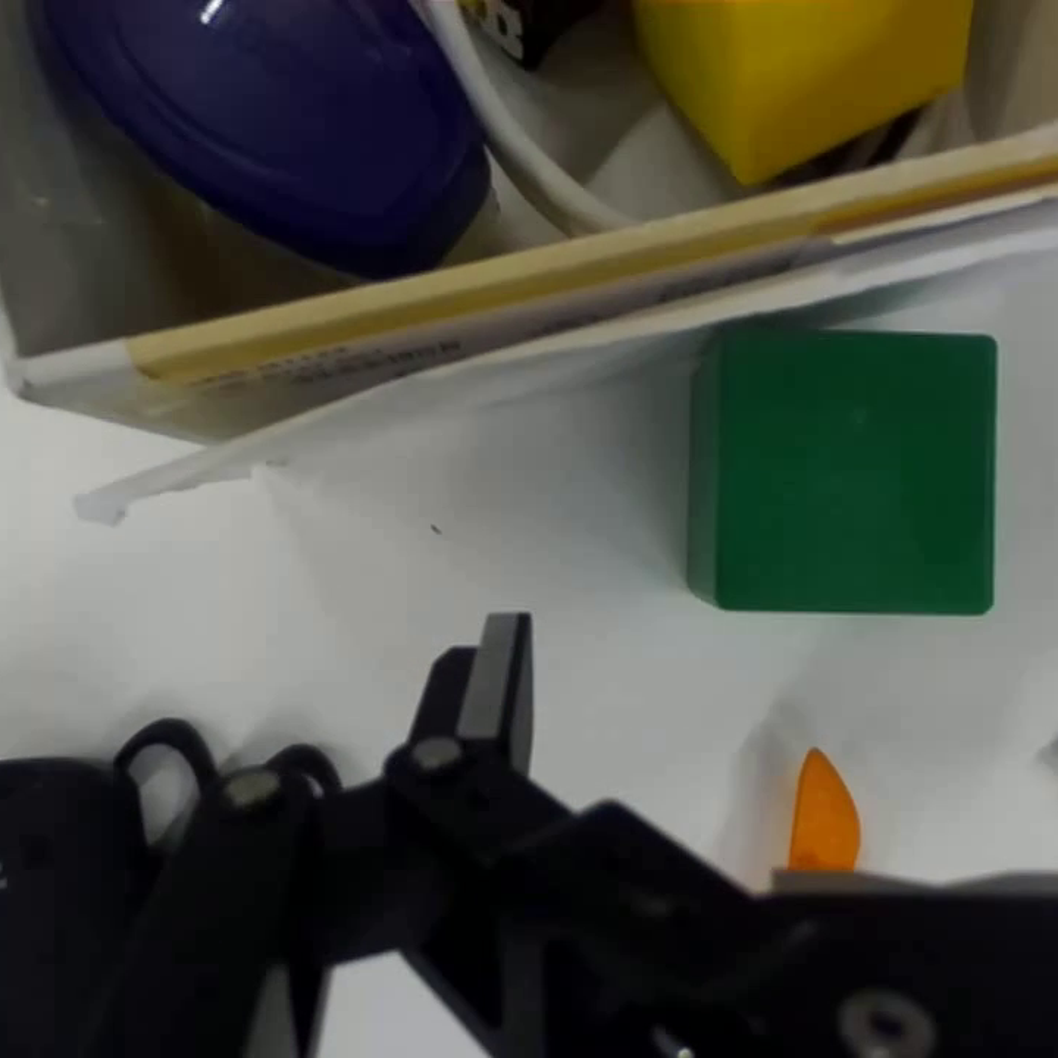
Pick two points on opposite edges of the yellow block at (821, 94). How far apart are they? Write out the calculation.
Actual size: about 5.5 cm
Opposite edges: (664, 94), (944, 94)
Apparent size = 944 - 664 = 280 px
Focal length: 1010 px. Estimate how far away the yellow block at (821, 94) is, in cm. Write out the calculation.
Distance = focal length * actual size / apparent size = 1010 * 5.5 / 280 = 19.8 cm
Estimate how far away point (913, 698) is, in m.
0.225
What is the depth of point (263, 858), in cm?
9.7
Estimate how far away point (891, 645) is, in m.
0.225
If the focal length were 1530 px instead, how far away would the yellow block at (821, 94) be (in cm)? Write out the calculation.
Distance = focal length * actual size / apparent size = 1530 * 5.5 / 280 = 30.1 cm
